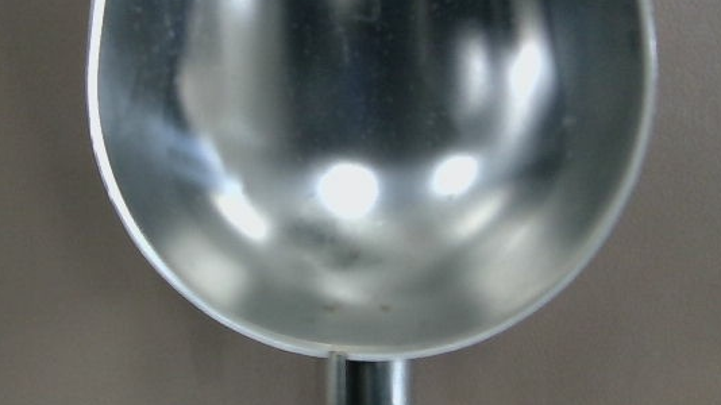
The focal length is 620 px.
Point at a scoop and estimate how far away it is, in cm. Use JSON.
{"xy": [371, 58], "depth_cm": 14.0}
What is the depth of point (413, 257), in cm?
13.7
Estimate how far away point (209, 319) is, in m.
0.17
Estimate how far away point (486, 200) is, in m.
0.14
